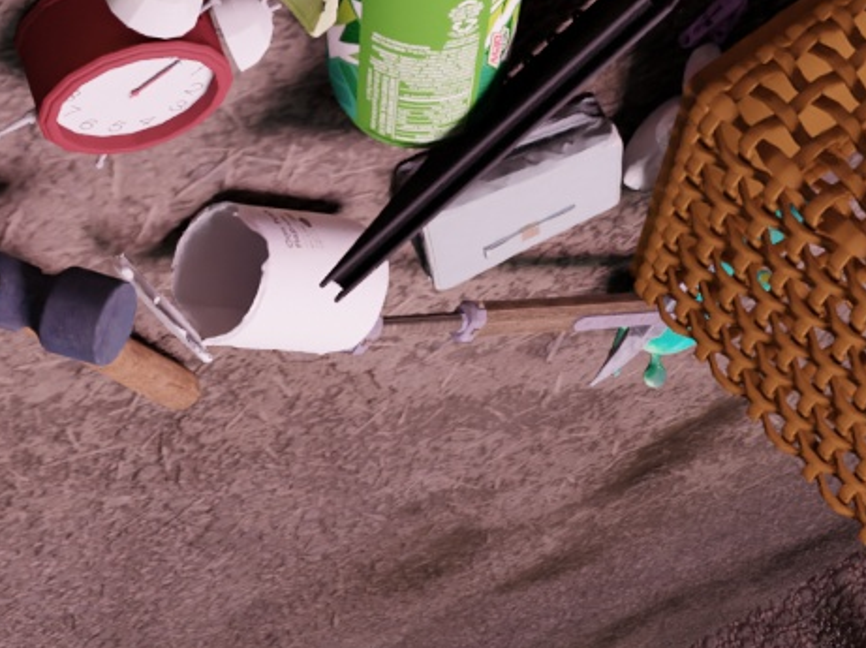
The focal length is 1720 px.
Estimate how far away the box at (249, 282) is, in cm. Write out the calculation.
Edge pixels: (138, 286), (388, 268)
Actual size ≈ 13.3 cm
Apparent size = sqrt((388 - 138)^2 + (286 - 268)^2) = 251 px
Depth = focal length * actual size / apparent size = 1720 * 13.3 / 251 = 91.1 cm
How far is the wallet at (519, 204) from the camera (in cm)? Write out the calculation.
Edge pixels: (421, 261), (621, 137)
Actual size ≈ 13.6 cm
Apparent size = sqrt((621 - 421)^2 + (261 - 137)^2) = 235 px
Depth = focal length * actual size / apparent size = 1720 * 13.6 / 235 = 99.5 cm
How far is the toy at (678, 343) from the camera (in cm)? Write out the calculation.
Edge pixels: (602, 380), (774, 228)
Actual size ≈ 16.7 cm
Apparent size = sqrt((774 - 602)^2 + (380 - 228)^2) = 230 px
Depth = focal length * actual size / apparent size = 1720 * 16.7 / 230 = 124.9 cm
